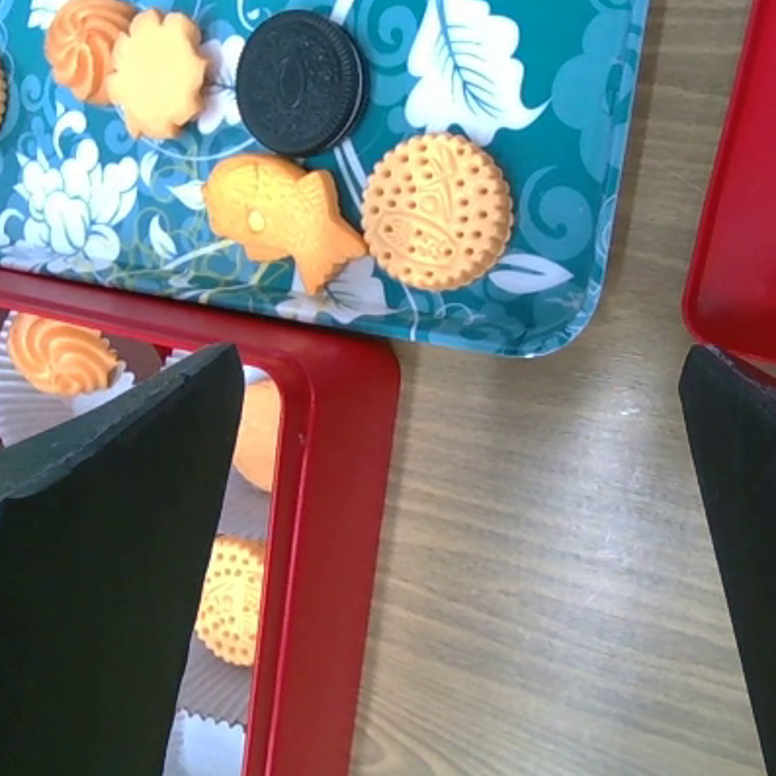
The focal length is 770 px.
When a scanner sweeps this picture from top to bottom, does it reach the black cookie seen at (301,69) later than the round dotted cookie seen at (436,215)?
no
If a divider is placed between the black cookie seen at (301,69) and the round dotted cookie seen at (436,215), on which side of it in the image does the round dotted cookie seen at (436,215) end up, right or left?
right
If the flower-shaped cookie seen at (159,63) tows the black cookie seen at (301,69) behind it, which way is the pair heading in the image, left or right?
left
